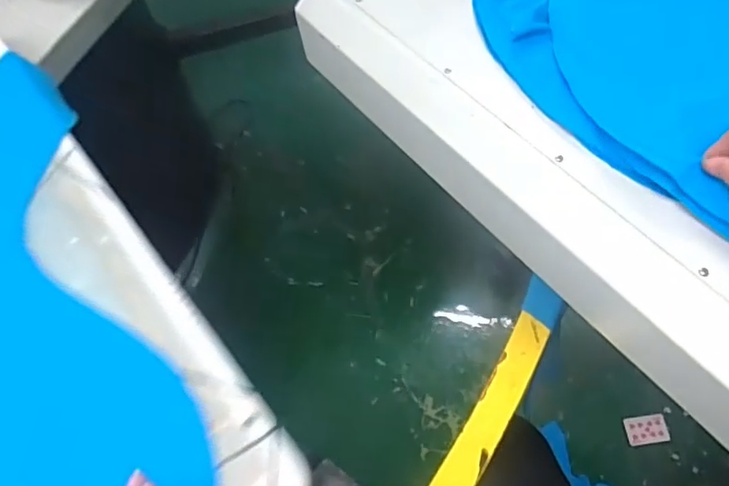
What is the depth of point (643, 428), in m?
1.363
